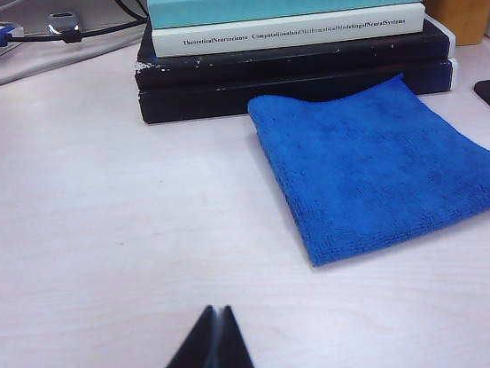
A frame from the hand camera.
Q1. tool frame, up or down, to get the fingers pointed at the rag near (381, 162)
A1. down

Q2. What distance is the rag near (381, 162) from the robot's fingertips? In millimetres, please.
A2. 226 millimetres

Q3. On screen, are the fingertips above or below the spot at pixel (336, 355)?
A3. above

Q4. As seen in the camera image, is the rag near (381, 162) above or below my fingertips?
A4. above

